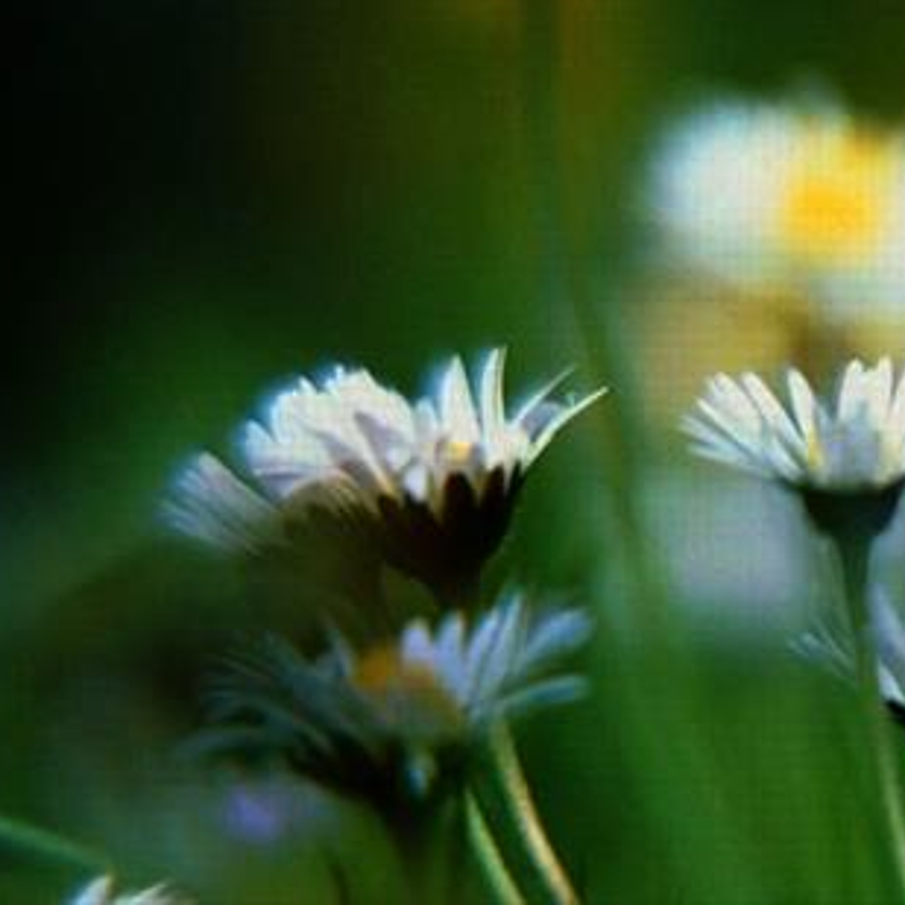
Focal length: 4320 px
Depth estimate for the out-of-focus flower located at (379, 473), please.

25.0 cm

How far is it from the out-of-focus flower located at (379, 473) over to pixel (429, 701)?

1.6 cm

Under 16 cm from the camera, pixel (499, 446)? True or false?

false

